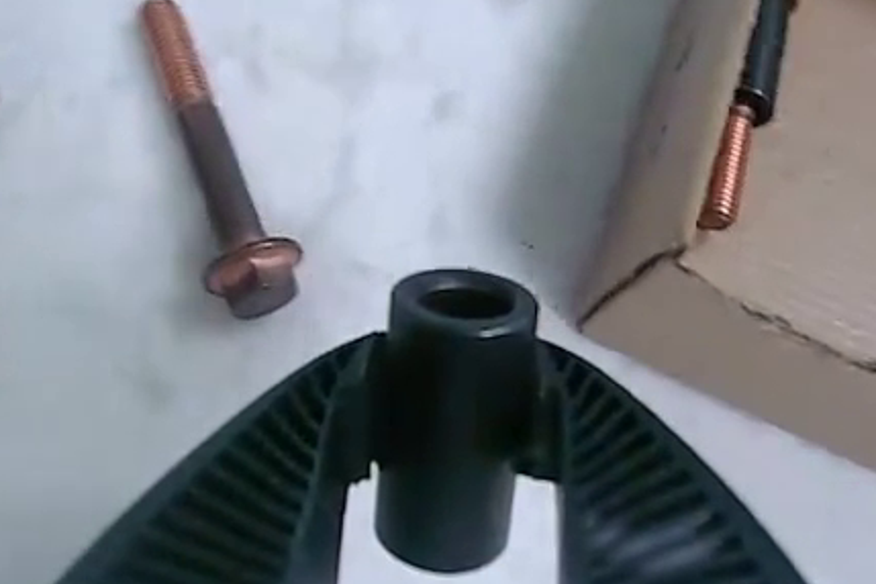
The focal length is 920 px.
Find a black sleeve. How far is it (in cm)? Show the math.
Position in the image: (452, 435)
Endpoints: (456, 270), (456, 572)
Apparent size = 572 - 270 = 302 px
True size: about 4.1 cm
Distance = focal length * true size / apparent size = 920 * 4.1 / 302 = 12.5 cm
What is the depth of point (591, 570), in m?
0.086
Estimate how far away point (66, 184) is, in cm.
19.1
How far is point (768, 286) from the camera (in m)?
0.221
